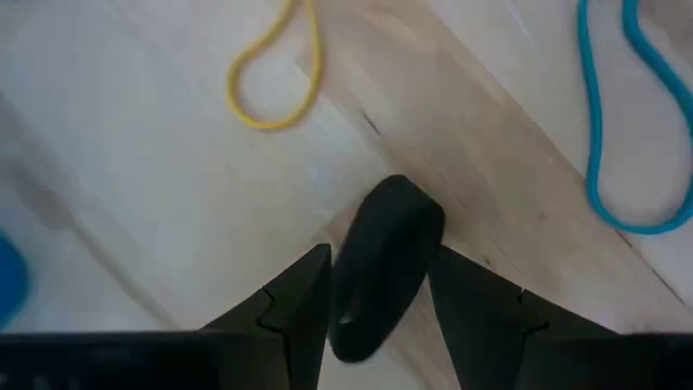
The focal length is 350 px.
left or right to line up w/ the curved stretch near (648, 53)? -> right
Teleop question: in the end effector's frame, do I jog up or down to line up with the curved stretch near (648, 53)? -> up
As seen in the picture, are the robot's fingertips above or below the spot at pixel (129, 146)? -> below
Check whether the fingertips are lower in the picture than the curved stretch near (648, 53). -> yes
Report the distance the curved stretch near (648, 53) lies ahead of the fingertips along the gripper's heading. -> 20 mm
